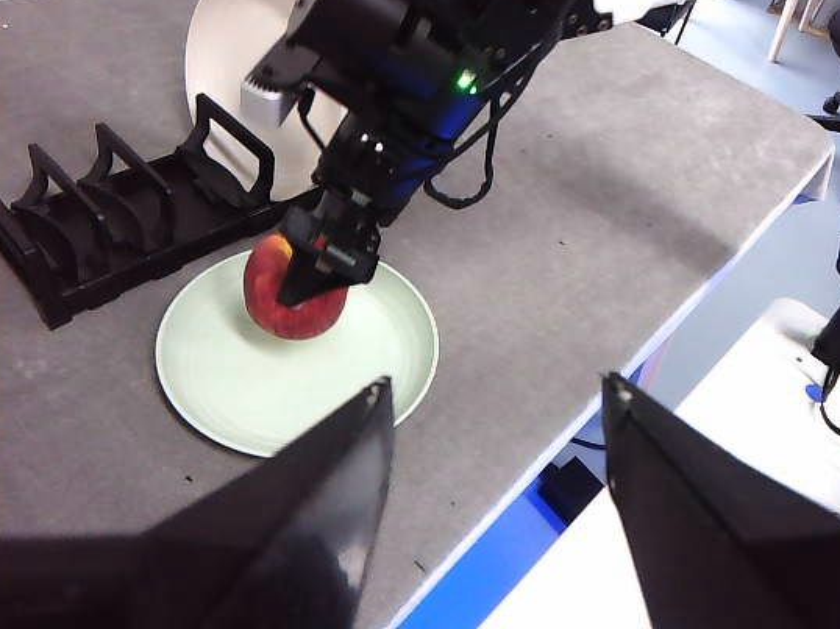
**Question:** The distance from the gripper fingertips to the plate seen at (x=222, y=378) is what? Report lengths in centimeters. Answer in a sentence.
**Answer:** It measures 43.1 centimeters.

**Question:** How far across, left or right, is the apple seen at (x=300, y=322) from the jaws? Report lengths in centimeters. Tell me briefly.
**Answer:** Approximately 13.7 centimeters left.

**Question:** Given the gripper's current pointing direction, how far ahead of the fingertips is the apple seen at (x=300, y=322)? Report lengths in centimeters. Tell me briefly.
**Answer:** About 33.1 centimeters.

